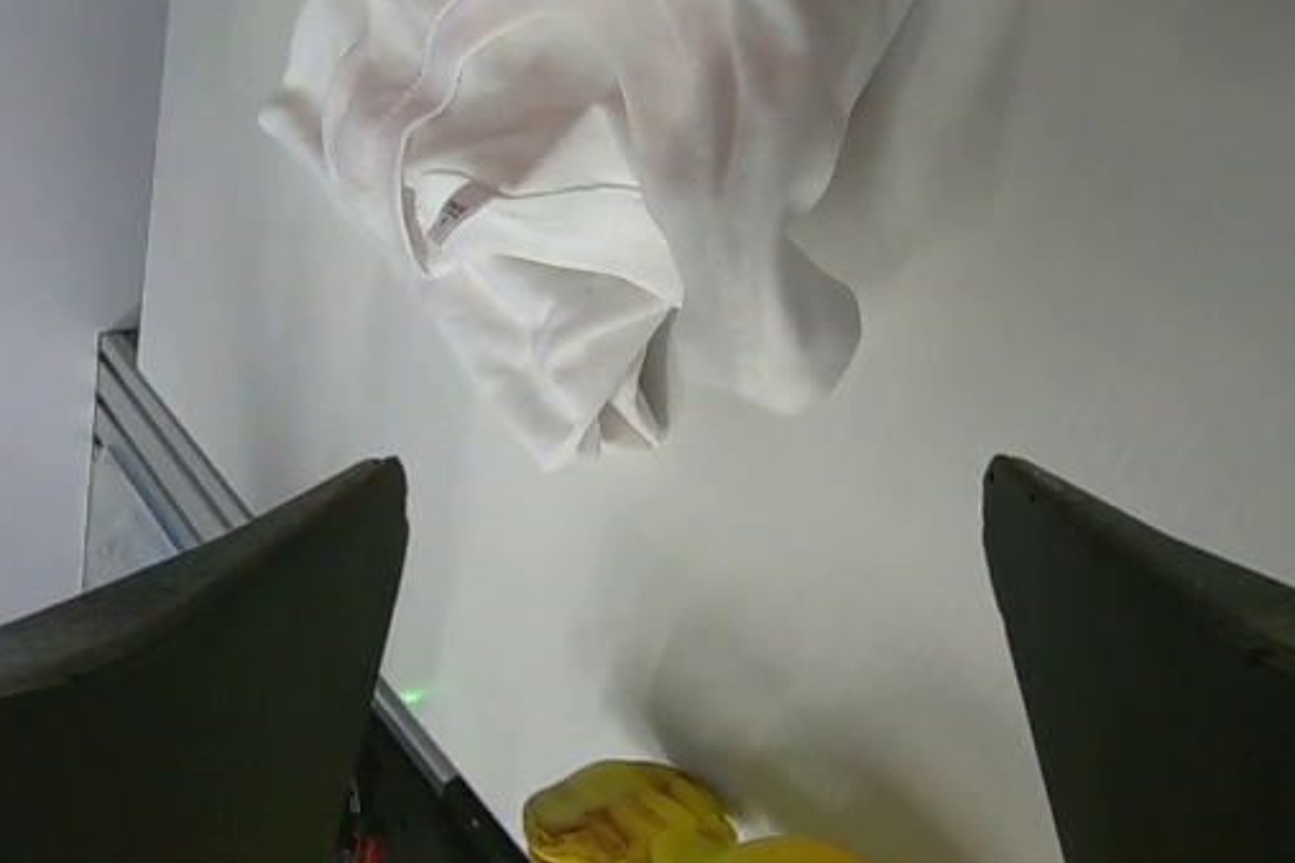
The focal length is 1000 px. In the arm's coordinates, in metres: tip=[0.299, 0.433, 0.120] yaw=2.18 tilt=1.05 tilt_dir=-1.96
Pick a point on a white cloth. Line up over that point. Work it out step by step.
White cloth: at (752, 300)
Where the gripper would land: (998, 420)
Offset right in the image ~ -0.028 m
Offset up in the image ~ 0.027 m
Image right, in the arm's axes = (cos(yaw), sin(yaw)) = (cos(2.18), sin(2.18)) = (-0.572, 0.820)
Image up, in the arm's axes = (-sin(yaw), cos(yaw)) = (-0.820, -0.572)
Move = offset right * image right + offset up * image up = -0.028 * (-0.572, 0.820) + 0.027 * (-0.820, -0.572) = (-0.006, -0.038) m
Goal = tip + move = (0.299, 0.433) + (-0.006, -0.038) = (0.293, 0.395) m
Length of the move = sqrt((-0.006)**2 + (-0.038)**2) = 0.038 m
Lined up before the move (within 0.02 m)? 0.038 >= 0.02, so no
